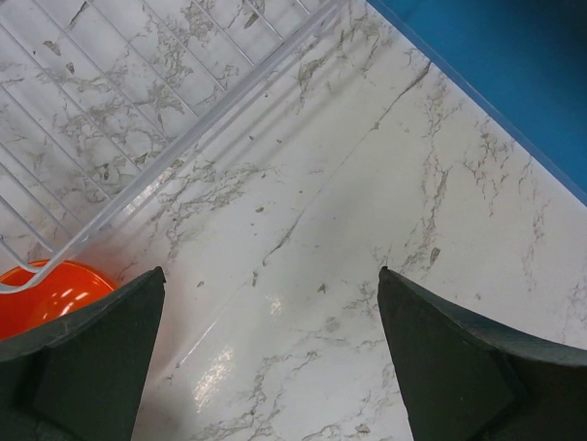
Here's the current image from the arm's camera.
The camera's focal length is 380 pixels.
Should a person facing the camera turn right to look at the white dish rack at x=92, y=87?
Yes
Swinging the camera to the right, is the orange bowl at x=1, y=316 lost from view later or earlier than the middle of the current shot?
Earlier
